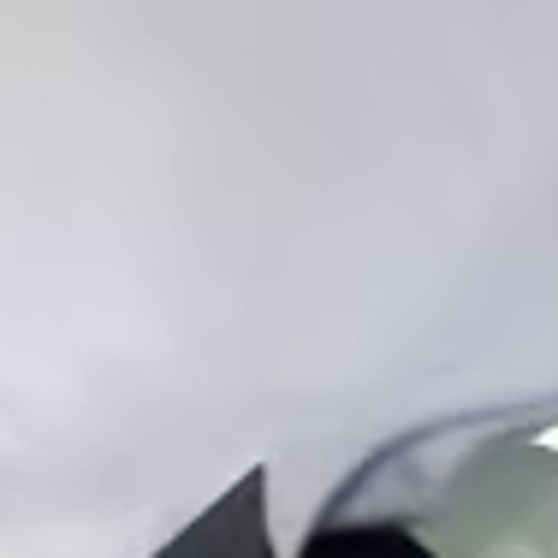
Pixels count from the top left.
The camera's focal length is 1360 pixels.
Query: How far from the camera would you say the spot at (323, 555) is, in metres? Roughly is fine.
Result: 0.16 metres from the camera.
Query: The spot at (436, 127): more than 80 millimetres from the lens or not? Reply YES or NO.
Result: YES
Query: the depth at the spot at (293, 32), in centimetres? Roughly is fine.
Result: The spot at (293, 32) sits about 20 centimetres away.
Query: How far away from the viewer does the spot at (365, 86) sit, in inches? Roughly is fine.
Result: Maybe 8 inches.
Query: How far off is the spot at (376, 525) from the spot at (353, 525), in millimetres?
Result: Approximately 3 millimetres.
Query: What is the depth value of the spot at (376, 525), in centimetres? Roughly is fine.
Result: Somewhere near 17 centimetres.
